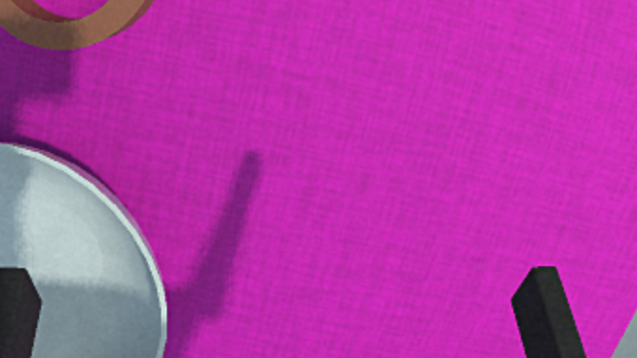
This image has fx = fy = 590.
<question>Calculate the distance from the bowl seen at <62, 253> to pixel <272, 203>. Roughly is fine. Don't use digits.</question>
<answer>Five inches</answer>
<question>Compute the depth of pixel <531, 180> in camera coordinates. Roughly is fine. Don't use digits.</question>
<answer>Thirteen inches</answer>
<question>the depth at the bowl seen at <62, 253>? Roughly is fine. Don't use digits.</question>
<answer>Thirteen inches</answer>
<question>Pixel <115, 349> is less than 9 inches from camera, true? True or false?</question>
<answer>False</answer>
<question>How far would I have to move to get from pixel <491, 190> to pixel <265, 340> in a straight line? Roughly is fine. Don't use digits.</question>
<answer>Six inches</answer>
<question>Give the depth of pixel <265, 340> relative to the camera. Roughly is fine. Don't use digits.</question>
<answer>Fourteen inches</answer>
<question>Depth of pixel <626, 23> from the viewer? Roughly is fine. Don't use digits.</question>
<answer>Twelve inches</answer>
